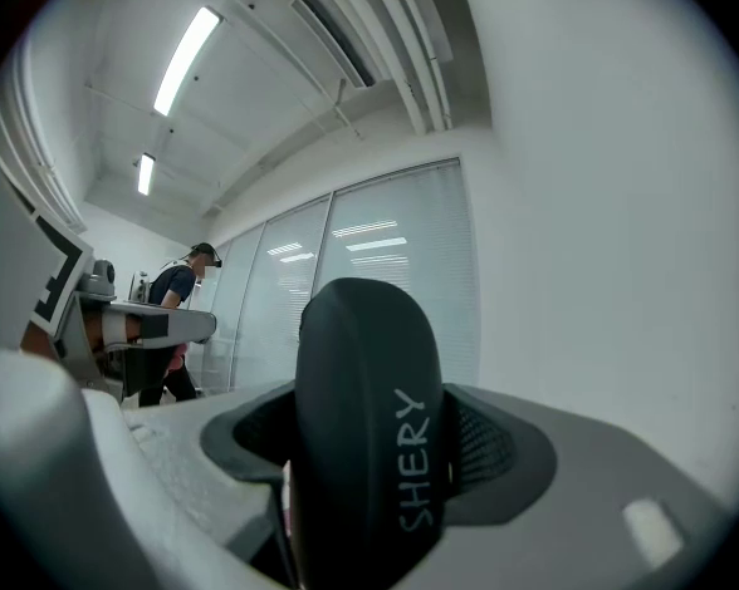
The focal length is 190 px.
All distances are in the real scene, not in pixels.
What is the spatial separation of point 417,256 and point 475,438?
102.5cm

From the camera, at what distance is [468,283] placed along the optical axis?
33.90 inches

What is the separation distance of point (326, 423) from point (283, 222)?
2.133 meters

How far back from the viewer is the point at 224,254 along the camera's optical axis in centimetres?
255.8

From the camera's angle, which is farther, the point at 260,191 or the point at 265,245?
the point at 260,191

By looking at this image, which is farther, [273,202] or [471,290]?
[273,202]

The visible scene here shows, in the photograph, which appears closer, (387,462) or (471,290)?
(387,462)

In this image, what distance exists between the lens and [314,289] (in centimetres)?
134.1

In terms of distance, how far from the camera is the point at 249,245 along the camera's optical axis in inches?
83.50

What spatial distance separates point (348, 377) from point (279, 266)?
1.797 m

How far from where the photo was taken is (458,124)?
3.563 feet

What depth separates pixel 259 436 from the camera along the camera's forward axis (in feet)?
0.214

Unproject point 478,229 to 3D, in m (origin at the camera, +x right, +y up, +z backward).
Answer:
(0.562, 0.340, -0.870)

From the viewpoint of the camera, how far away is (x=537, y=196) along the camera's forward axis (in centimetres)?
53.9

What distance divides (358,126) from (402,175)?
3.739 ft

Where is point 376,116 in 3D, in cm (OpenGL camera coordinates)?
(6.8, 193.4, -158.4)

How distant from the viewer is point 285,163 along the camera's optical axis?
7.456 ft
